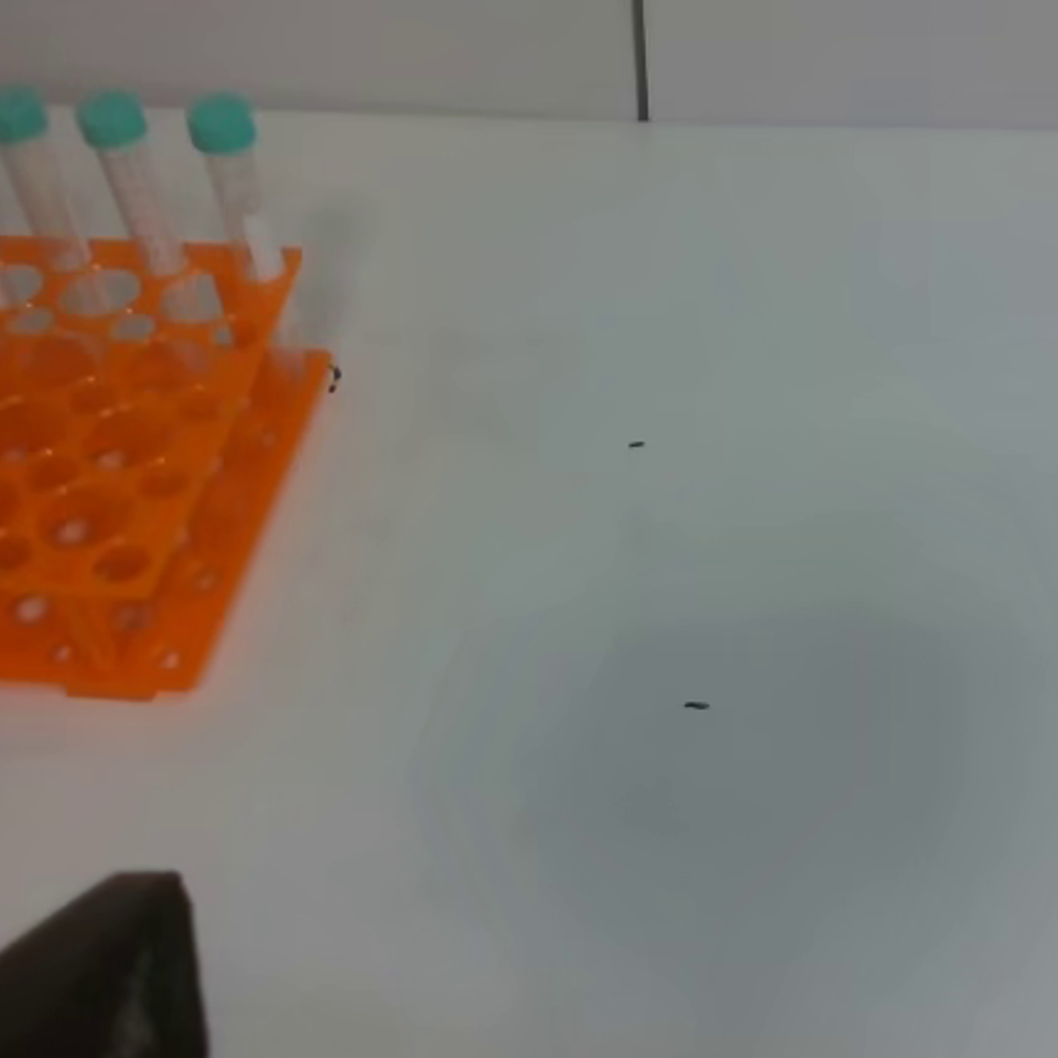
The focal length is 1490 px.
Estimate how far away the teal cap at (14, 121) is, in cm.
50.5
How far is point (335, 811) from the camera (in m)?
0.442
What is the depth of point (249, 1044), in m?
0.395
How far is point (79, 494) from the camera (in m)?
0.452
